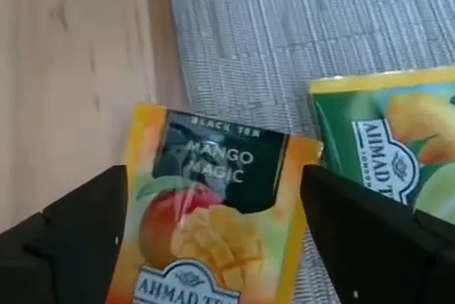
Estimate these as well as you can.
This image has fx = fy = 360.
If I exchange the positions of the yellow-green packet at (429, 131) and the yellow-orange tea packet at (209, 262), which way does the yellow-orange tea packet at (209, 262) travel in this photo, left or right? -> right
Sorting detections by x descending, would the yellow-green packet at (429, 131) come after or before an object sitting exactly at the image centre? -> before
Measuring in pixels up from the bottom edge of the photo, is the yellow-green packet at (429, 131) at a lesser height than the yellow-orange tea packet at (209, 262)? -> no
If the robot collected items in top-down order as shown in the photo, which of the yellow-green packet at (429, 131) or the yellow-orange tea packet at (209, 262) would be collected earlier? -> the yellow-green packet
